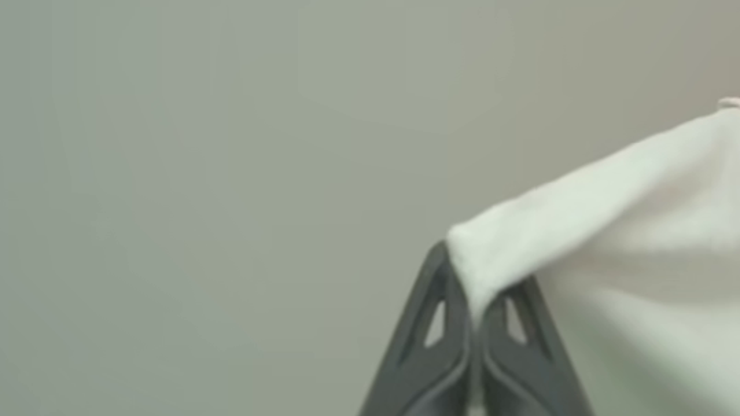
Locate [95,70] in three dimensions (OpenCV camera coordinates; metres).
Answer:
(-0.132, -0.066, 0.339)

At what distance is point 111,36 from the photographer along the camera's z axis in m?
0.335

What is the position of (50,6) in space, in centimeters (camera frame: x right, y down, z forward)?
(-15.0, -9.6, 33.3)

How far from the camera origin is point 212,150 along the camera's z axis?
34.2 centimetres

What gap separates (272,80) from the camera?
0.334 meters

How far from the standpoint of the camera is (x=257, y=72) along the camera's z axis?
0.334 metres

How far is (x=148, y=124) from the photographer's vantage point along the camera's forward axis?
0.343 m

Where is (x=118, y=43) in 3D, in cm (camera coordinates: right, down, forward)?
(-11.9, -7.9, 33.6)

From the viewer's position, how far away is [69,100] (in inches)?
13.48

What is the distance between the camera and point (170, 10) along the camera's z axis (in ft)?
1.088

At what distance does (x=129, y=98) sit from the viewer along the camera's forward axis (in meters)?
0.340

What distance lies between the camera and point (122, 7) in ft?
1.088
